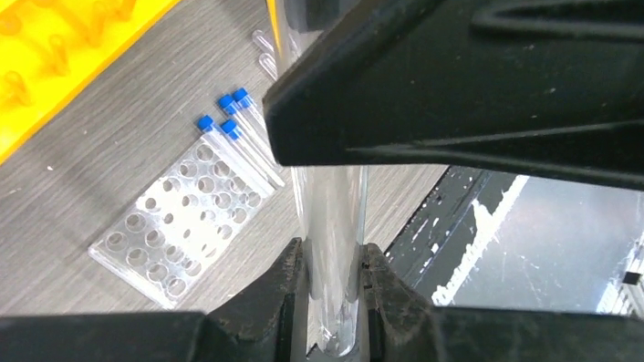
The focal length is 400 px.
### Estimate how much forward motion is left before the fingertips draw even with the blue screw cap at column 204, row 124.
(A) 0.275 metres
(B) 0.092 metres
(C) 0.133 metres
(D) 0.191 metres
D

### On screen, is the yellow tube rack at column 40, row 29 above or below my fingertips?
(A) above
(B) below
A

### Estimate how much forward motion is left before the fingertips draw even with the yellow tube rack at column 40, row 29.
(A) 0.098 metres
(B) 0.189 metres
B

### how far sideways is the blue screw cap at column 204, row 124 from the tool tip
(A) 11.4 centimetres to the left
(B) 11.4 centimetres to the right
A

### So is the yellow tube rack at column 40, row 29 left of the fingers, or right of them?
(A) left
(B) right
A

